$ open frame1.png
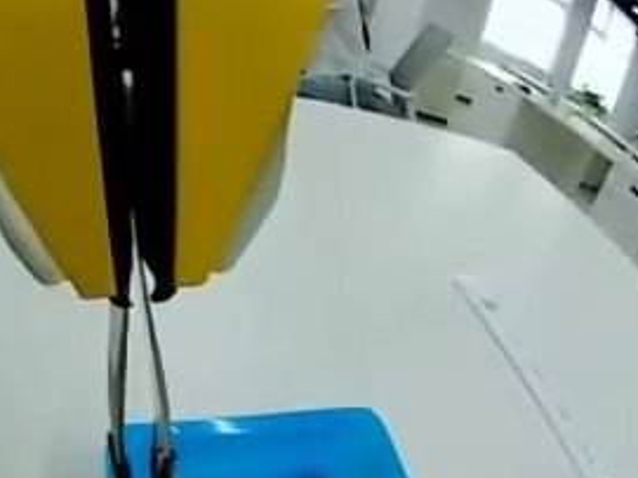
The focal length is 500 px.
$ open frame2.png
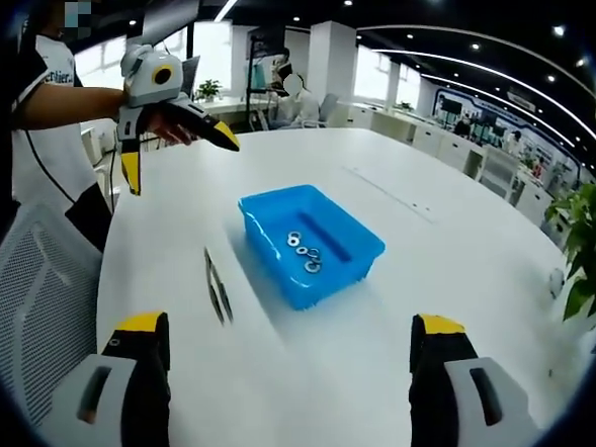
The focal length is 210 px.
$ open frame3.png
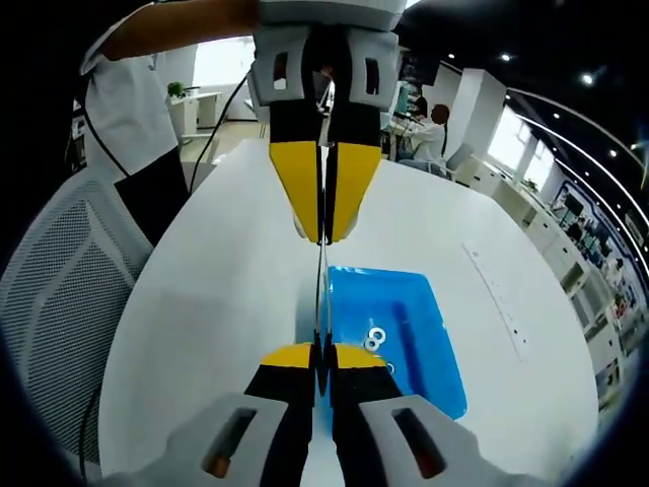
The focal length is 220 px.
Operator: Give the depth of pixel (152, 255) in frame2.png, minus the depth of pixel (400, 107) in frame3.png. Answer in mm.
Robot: -1296 millimetres
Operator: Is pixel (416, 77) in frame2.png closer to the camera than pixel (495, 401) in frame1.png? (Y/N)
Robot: N
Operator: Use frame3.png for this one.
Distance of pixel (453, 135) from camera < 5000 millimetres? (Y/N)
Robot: Y
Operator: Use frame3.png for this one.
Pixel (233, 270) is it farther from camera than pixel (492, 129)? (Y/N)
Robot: N
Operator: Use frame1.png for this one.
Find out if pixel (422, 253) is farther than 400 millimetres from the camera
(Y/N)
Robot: Y
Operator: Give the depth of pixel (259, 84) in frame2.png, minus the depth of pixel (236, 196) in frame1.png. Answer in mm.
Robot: 1684 millimetres
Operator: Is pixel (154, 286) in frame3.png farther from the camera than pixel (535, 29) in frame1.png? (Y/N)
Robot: N
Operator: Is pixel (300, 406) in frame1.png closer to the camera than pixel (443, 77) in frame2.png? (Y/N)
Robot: Y
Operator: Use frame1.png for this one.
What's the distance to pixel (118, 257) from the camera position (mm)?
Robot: About 48 millimetres
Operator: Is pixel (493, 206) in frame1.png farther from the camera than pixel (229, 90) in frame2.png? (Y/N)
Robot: N
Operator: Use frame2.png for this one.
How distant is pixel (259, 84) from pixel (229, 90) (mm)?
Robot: About 2117 millimetres
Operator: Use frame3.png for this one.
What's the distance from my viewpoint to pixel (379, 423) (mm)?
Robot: About 45 millimetres
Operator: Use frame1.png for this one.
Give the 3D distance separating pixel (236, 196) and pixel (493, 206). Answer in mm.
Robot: About 706 millimetres
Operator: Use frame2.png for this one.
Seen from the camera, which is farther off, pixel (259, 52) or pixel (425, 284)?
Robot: Pixel (259, 52)
